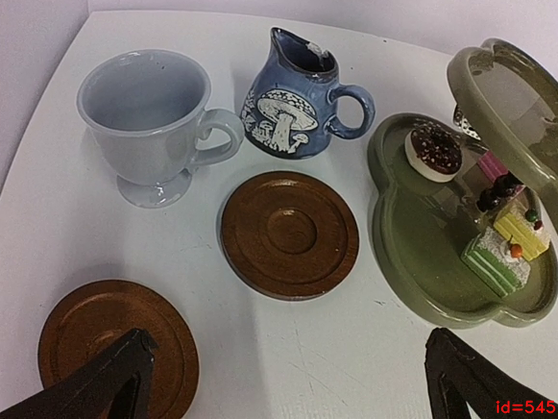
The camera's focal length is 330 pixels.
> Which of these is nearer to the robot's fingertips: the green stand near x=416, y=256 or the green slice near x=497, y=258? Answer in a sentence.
The closer one is the green stand.
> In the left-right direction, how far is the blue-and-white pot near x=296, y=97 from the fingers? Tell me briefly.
4 millimetres to the right, approximately.
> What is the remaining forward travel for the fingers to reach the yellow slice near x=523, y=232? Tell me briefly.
Estimated 178 millimetres.
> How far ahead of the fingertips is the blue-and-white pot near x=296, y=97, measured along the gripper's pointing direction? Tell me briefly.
207 millimetres forward.
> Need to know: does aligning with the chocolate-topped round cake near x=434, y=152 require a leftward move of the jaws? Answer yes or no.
no
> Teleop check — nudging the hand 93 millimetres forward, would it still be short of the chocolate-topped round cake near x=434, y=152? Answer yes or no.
yes
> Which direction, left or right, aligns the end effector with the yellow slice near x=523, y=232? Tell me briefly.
Right.
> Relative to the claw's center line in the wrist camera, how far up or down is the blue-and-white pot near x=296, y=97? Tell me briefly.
Should be 38 millimetres up.
